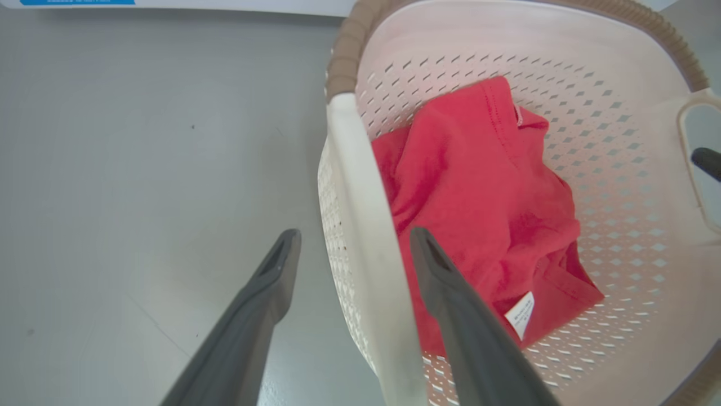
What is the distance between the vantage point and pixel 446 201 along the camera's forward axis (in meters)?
0.179

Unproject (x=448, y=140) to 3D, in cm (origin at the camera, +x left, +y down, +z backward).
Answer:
(-6.2, -3.8, -18.7)

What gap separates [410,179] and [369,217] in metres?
0.117

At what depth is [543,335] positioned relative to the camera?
210mm

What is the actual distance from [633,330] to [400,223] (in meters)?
0.190

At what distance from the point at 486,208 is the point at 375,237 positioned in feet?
0.428

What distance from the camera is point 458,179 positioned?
0.596 ft

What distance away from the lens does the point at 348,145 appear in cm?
8.3

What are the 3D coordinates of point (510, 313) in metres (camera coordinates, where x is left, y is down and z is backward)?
(-0.105, 0.080, -0.187)

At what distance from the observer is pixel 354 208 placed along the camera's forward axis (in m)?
0.078

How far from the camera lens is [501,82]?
0.623 feet

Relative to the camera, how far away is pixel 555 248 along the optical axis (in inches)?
7.16

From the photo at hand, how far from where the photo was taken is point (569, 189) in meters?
0.248

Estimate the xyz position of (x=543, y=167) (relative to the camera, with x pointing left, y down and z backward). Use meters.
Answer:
(-0.160, -0.025, -0.233)

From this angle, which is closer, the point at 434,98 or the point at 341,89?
the point at 341,89

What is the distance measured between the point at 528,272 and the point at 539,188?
0.072 m

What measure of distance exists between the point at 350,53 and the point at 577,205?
26.6 cm

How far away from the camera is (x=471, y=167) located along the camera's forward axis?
184 millimetres

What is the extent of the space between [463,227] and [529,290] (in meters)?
0.069

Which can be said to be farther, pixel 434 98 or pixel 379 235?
pixel 434 98

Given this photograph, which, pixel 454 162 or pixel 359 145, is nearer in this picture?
pixel 359 145
